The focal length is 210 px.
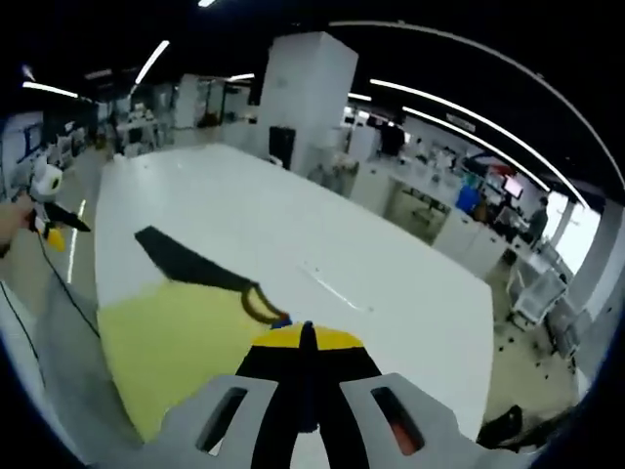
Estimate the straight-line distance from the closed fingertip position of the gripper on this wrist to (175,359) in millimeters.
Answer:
371

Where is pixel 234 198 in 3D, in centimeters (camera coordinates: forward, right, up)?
(88.3, -33.3, 16.2)

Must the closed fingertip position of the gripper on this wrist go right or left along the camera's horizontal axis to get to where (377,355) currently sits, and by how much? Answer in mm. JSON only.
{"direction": "right", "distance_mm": 147}

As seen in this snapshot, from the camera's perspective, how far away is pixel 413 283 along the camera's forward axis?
642 mm

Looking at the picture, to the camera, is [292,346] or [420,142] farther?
[420,142]

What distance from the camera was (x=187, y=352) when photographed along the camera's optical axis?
0.31 meters

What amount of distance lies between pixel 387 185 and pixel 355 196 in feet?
1.42

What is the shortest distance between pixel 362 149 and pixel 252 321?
2.38 metres

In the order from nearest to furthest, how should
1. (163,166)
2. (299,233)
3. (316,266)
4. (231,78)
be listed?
(316,266) → (299,233) → (163,166) → (231,78)

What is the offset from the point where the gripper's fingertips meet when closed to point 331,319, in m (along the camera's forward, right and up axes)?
(0.345, 0.043, -0.151)

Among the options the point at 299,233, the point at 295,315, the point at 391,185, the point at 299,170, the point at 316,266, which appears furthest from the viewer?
the point at 299,170

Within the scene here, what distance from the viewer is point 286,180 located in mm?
1202

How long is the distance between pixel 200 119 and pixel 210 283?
23.603 feet

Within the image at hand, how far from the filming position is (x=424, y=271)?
71.9 cm

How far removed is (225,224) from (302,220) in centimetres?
30.7

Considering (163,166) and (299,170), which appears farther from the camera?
(299,170)

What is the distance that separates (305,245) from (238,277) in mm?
262

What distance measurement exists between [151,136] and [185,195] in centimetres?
545.0

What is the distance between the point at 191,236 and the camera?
606mm

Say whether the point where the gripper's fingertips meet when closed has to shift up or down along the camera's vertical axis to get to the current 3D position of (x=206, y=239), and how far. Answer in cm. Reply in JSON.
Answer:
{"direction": "up", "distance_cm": 4.0}

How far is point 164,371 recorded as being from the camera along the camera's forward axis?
0.26m

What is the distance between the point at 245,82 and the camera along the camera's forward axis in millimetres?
5327

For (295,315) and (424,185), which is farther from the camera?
(424,185)

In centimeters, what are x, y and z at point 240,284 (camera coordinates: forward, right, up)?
(49.9, -17.4, -12.7)

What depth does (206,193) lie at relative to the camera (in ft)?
2.85

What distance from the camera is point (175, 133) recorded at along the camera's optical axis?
196.50 inches

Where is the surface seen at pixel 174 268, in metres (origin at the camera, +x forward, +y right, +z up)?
(0.480, -0.370, -0.091)
